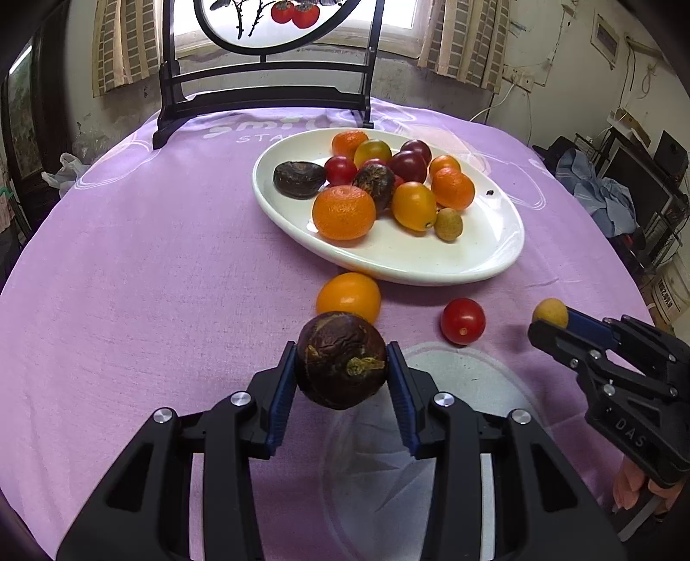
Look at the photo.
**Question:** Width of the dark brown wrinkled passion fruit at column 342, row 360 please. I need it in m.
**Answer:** 0.037 m

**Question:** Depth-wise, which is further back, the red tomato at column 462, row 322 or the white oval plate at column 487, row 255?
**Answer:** the white oval plate

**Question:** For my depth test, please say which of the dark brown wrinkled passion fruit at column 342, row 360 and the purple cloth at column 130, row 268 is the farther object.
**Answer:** the purple cloth

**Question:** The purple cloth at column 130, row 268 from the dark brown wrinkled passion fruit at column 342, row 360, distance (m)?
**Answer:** 0.186 m

